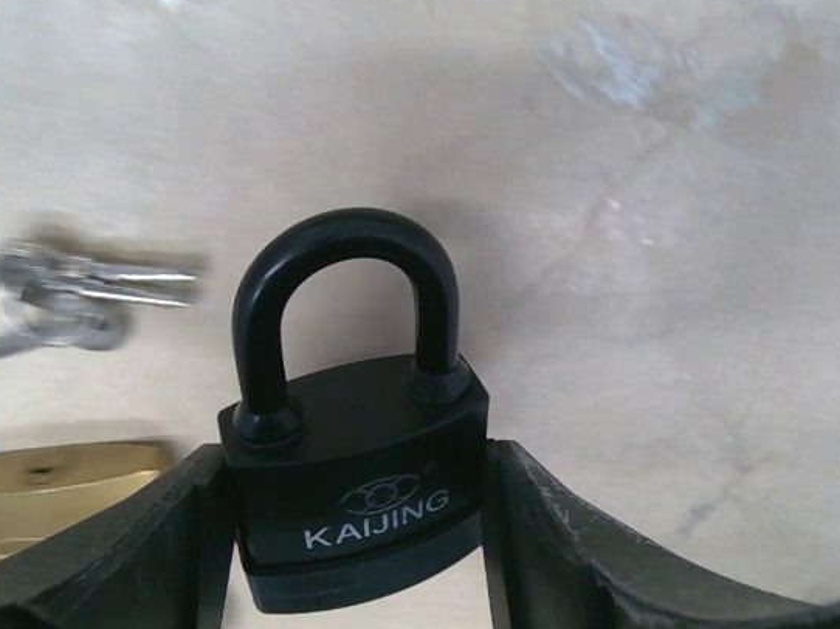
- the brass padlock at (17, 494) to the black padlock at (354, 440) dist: 11cm
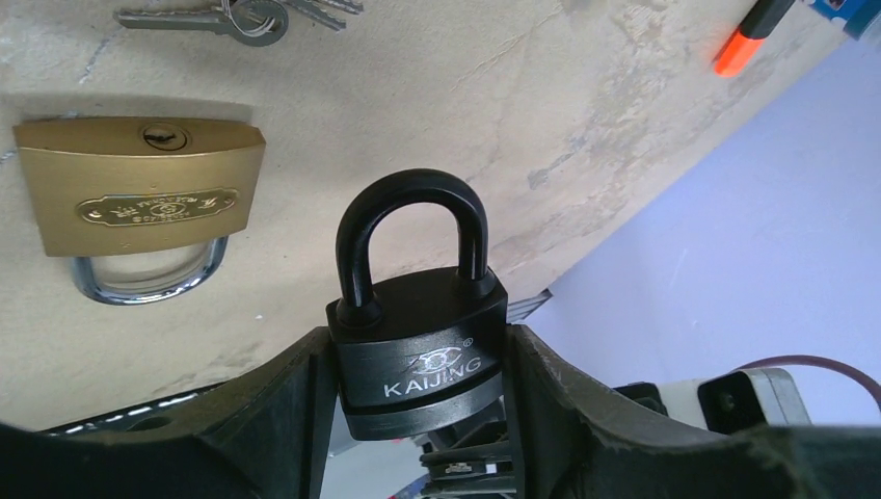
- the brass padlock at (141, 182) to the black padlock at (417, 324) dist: 10cm
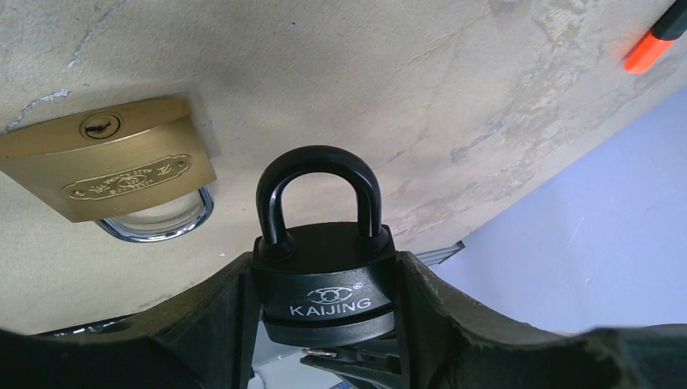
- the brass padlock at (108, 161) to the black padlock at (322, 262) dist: 9cm
